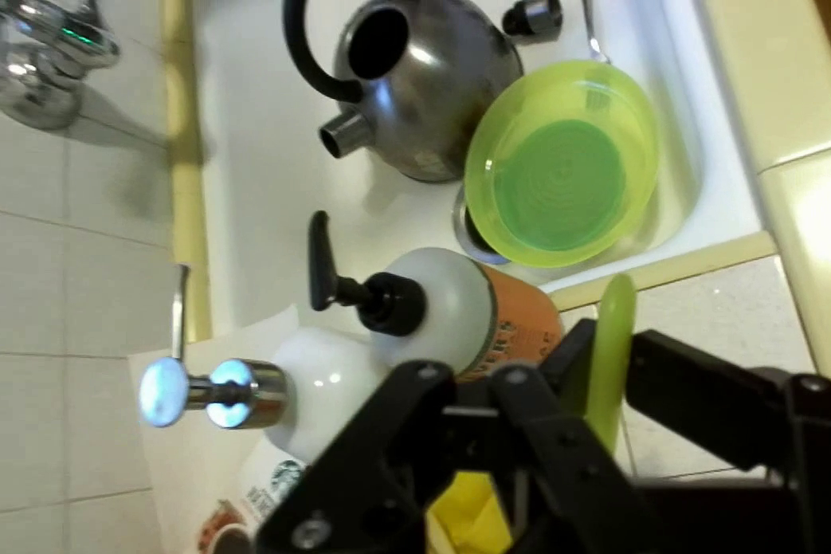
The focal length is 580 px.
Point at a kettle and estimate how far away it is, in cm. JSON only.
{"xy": [428, 62], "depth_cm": 54.9}
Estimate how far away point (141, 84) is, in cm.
58.4
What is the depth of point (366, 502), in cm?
8.9
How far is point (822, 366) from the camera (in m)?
0.298
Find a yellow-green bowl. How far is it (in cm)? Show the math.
Location: (562, 160)
Opposite edges: (551, 65), (571, 264)
Apparent size = sqrt((571 - 551)^2 + (264 - 65)^2) = 200 px
True size ≈ 18.4 cm
Depth = focal length * true size / apparent size = 580 * 18.4 / 200 = 53.4 cm
